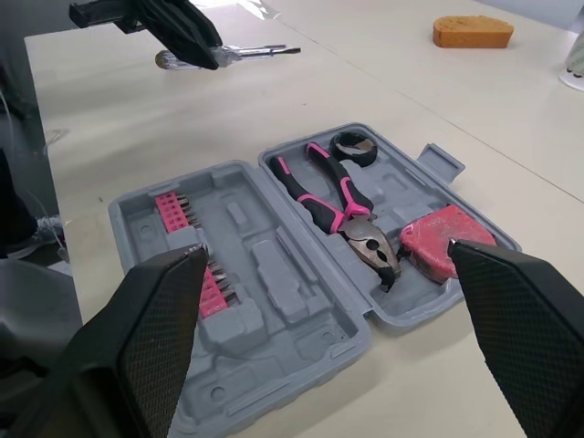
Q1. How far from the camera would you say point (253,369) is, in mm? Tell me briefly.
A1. It's roughly 205 millimetres from the lens.

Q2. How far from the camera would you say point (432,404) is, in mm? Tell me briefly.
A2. It's roughly 196 millimetres from the lens.

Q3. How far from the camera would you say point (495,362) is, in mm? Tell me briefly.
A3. It's roughly 80 millimetres from the lens.

